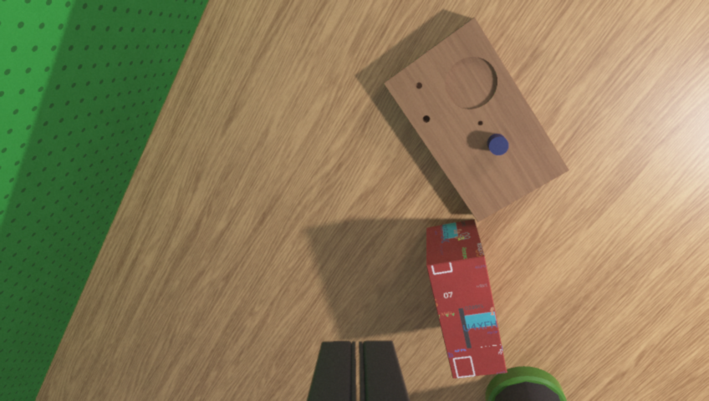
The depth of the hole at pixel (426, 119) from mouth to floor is 11 mm.
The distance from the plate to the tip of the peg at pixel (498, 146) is 16 mm.
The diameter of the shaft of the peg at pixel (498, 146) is 18 mm.
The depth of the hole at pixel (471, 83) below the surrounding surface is 3 mm.
